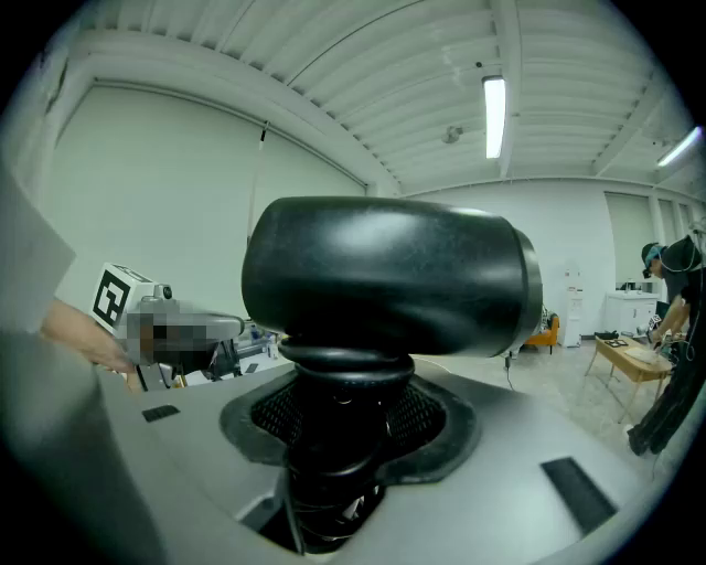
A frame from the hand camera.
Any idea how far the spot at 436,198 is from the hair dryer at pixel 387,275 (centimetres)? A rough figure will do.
363

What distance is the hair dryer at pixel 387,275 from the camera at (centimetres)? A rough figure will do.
5

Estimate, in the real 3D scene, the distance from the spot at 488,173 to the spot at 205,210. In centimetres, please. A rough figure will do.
381

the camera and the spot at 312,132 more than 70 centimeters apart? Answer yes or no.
Yes.

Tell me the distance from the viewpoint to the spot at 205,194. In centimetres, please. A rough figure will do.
92

